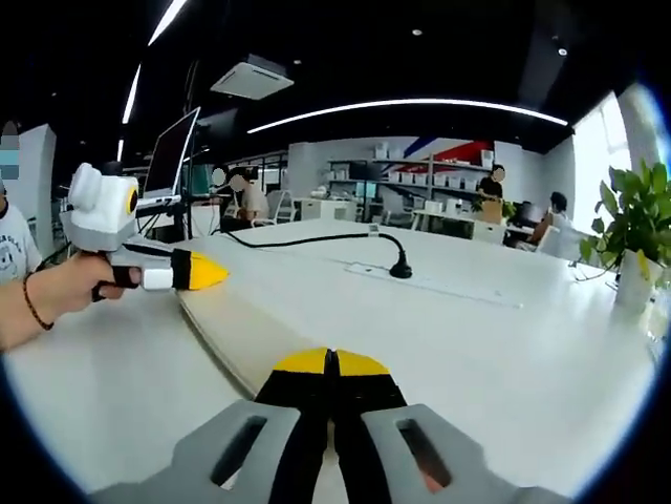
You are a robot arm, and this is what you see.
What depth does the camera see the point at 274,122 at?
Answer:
4026 millimetres
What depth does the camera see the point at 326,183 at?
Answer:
5164 millimetres
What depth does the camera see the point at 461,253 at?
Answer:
521 millimetres
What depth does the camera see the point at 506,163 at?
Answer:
3263 millimetres
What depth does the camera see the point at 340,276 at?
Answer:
335 millimetres
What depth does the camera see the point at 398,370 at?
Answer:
145 millimetres
